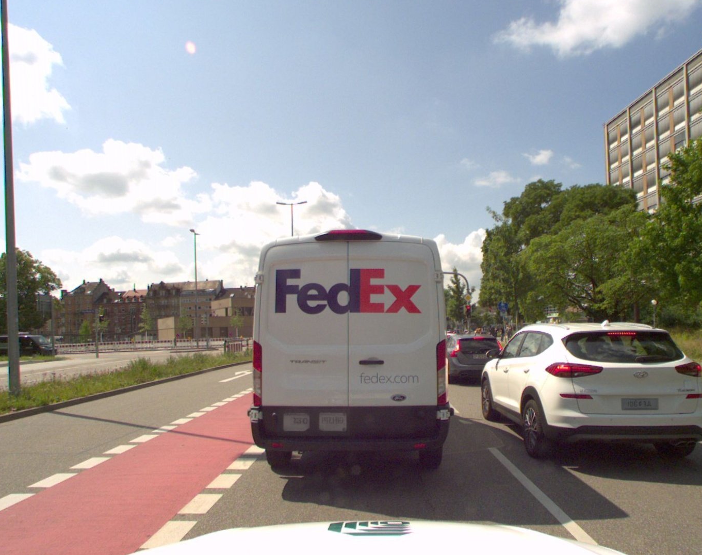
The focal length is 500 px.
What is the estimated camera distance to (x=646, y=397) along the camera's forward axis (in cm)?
523

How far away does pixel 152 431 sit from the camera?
25.7 feet

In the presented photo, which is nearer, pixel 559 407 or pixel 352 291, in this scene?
pixel 352 291

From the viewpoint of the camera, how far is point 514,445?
6537mm

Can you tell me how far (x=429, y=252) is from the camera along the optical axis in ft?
16.5

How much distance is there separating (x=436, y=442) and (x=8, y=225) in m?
10.7

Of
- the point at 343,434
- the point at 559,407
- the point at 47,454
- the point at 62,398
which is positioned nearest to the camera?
the point at 343,434

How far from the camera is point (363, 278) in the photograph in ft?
16.3

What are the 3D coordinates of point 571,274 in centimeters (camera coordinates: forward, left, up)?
(3433, -1522, 16)

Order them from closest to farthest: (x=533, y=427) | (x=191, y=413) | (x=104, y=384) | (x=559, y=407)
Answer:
(x=559, y=407), (x=533, y=427), (x=191, y=413), (x=104, y=384)

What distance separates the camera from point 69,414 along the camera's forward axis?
9.70 m

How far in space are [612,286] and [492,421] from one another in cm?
2237

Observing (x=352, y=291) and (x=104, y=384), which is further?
(x=104, y=384)

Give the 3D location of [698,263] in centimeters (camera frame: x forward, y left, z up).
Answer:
(1586, -1112, 42)

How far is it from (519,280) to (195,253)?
138ft

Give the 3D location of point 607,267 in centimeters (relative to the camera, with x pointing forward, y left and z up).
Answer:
(2913, -1502, 51)

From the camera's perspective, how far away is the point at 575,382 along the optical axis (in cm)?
537

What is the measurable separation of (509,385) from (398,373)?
9.62 feet

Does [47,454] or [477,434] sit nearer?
[47,454]

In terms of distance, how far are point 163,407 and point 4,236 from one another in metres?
4.99

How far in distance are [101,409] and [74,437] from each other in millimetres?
3045

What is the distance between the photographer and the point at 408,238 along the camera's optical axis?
16.7 feet

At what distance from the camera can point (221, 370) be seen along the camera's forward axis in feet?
67.3
